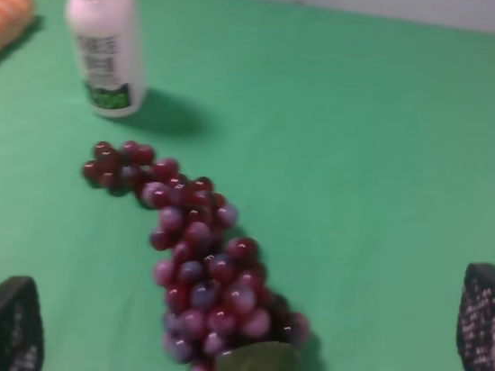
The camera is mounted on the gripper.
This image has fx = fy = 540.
gripper nearer the bottle seen at [101, 10] vs the green cloth seen at [357, 136]: the bottle
